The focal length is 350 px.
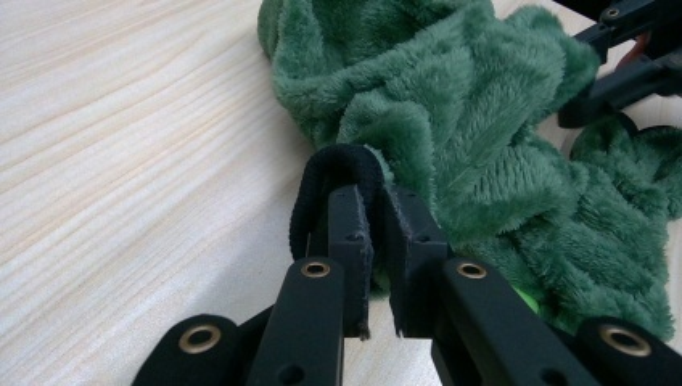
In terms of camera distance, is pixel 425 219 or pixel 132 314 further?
pixel 132 314

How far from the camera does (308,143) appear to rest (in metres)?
0.19

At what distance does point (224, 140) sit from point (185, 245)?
0.198 feet

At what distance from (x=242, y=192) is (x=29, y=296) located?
8.7cm

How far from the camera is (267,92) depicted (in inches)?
8.19

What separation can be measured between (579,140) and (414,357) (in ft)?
0.58

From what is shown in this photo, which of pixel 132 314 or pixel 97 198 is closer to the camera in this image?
pixel 132 314

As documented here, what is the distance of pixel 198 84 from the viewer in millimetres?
201

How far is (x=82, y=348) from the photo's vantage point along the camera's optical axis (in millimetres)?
122

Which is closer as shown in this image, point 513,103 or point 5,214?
point 513,103

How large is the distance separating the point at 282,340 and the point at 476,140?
96mm

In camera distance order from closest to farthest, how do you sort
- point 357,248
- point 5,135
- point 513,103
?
1. point 357,248
2. point 513,103
3. point 5,135

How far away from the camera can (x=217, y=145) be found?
0.18m

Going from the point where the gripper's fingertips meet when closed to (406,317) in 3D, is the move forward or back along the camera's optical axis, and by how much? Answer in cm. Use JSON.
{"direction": "back", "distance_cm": 3.6}

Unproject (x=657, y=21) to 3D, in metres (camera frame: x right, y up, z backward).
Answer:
(0.166, 0.090, -0.183)

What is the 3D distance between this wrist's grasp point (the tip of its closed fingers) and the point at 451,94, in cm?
4.9

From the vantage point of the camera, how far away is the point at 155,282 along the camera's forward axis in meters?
0.14

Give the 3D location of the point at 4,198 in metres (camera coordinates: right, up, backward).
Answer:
(-0.141, -0.002, -0.145)

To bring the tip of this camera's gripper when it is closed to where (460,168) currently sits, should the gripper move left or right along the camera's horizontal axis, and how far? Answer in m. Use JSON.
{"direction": "right", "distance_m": 0.032}

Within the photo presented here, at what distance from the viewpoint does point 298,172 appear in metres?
0.18

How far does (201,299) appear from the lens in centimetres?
13.8

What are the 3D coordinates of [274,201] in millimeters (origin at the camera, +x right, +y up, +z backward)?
(-32, -4, -169)

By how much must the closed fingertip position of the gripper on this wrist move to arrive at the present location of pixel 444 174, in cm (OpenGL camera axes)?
(2.6, 1.4, -0.7)

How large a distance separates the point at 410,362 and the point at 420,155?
87 millimetres

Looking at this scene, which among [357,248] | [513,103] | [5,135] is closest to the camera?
[357,248]

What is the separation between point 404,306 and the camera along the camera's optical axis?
3.05 inches

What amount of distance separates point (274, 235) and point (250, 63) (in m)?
0.12
